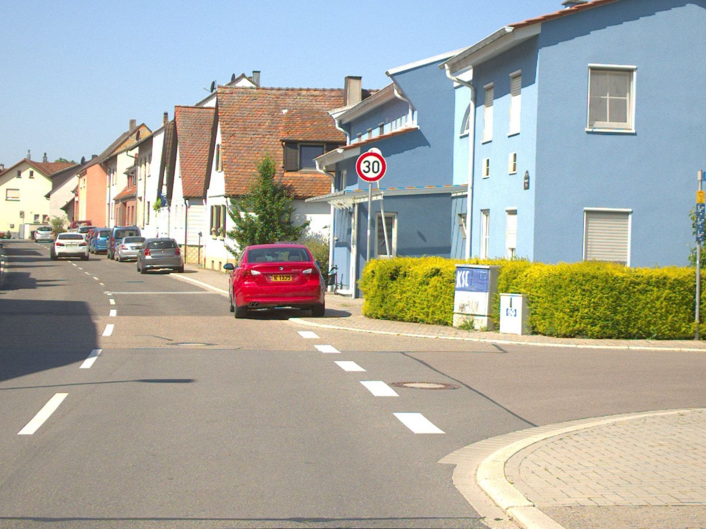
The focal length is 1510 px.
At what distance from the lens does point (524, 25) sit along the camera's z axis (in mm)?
28655

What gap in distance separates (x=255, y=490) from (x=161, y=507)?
30.6 inches

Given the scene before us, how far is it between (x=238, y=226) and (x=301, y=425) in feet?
165

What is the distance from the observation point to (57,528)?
8181mm

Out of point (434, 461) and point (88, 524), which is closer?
point (88, 524)

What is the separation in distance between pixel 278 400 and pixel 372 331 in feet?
35.8

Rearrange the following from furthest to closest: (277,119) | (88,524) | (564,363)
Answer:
(277,119) > (564,363) > (88,524)

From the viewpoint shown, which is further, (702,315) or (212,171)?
(212,171)

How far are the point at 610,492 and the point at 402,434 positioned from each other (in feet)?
10.4

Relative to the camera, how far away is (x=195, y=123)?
7678 cm

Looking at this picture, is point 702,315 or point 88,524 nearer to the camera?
point 88,524

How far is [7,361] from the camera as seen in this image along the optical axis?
18.7 m

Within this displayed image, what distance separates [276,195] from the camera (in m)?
60.0

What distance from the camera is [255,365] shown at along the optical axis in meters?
18.7

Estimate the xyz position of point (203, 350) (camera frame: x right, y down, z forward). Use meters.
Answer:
(-2.05, 1.17, 20.73)

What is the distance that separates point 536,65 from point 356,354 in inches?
445

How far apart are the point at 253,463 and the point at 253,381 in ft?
19.6

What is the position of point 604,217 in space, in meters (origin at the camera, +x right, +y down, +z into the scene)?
(4.86, -0.92, 29.32)

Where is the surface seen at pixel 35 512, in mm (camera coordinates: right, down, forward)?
(-1808, 1401, 8587)

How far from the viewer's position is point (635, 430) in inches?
508

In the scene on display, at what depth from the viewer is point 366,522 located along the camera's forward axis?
8.42 metres

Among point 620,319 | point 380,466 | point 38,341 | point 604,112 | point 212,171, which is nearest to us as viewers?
point 380,466

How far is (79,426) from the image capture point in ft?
40.5
